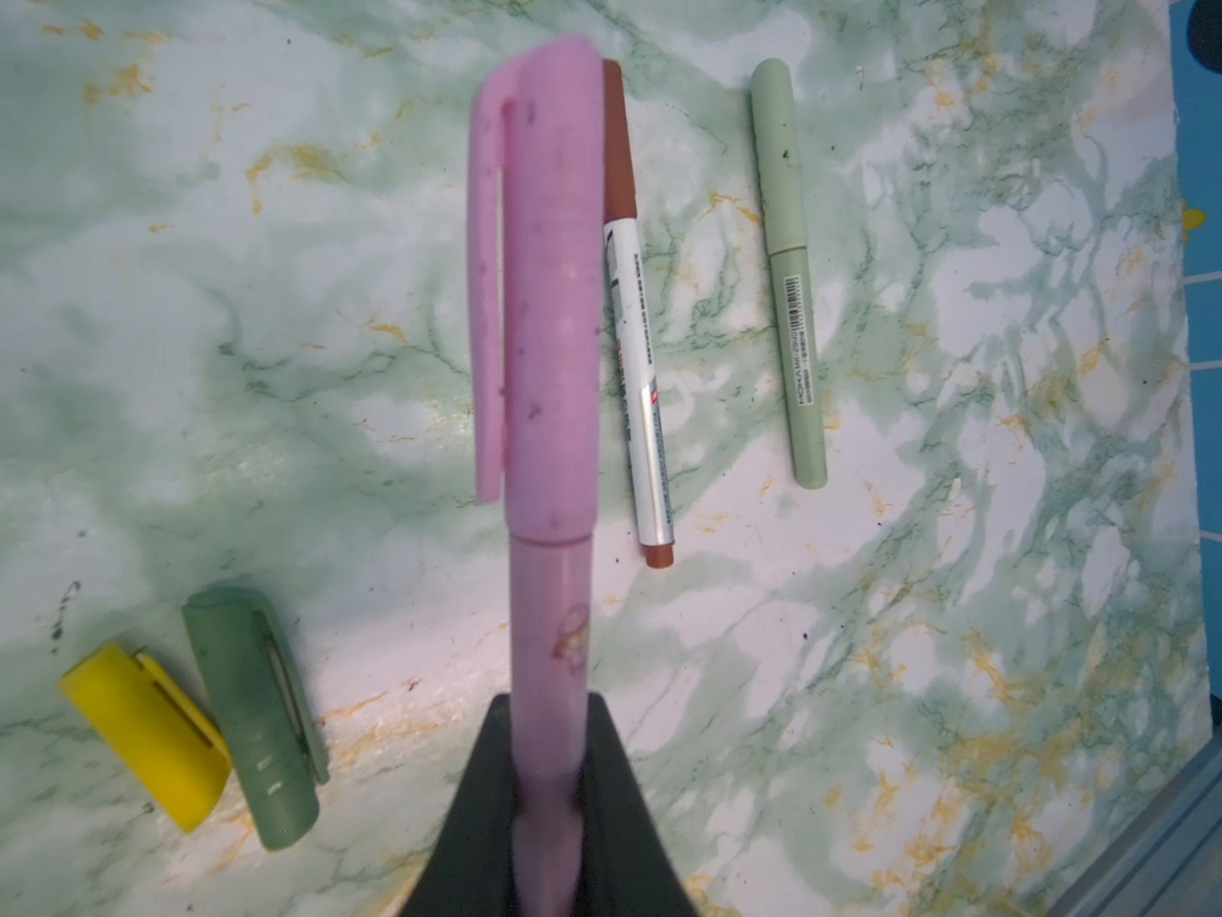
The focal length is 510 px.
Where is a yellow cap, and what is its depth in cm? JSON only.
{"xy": [169, 743], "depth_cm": 11.0}
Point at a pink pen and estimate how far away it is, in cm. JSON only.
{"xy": [540, 100], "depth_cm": 5.8}
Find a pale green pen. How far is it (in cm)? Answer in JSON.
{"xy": [780, 173], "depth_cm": 17.2}
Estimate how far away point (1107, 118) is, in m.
0.27
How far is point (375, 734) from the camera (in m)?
0.14
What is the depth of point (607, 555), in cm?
16.1
